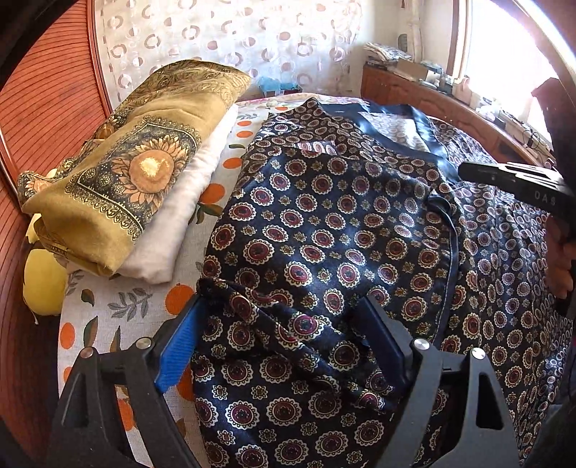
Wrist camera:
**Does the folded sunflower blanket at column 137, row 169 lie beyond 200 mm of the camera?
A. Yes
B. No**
B

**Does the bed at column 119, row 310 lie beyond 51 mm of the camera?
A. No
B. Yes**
B

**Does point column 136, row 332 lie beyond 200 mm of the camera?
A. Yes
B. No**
B

